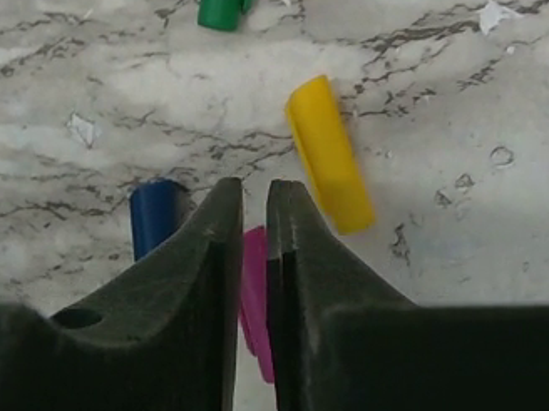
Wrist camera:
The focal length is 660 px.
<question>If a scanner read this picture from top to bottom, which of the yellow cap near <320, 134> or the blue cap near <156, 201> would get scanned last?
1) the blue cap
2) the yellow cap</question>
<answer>1)</answer>
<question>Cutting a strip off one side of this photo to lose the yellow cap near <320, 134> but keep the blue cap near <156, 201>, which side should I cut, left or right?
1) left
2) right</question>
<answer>2)</answer>
